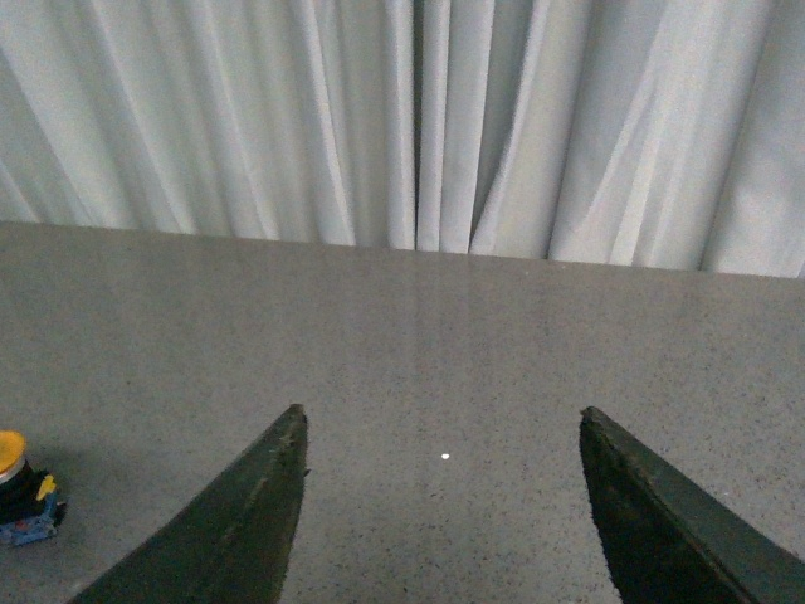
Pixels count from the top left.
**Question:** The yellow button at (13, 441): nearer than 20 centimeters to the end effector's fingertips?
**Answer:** no

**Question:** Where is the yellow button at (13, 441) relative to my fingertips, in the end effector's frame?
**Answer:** left by 25.9 centimeters / down by 16.4 centimeters / forward by 15.7 centimeters

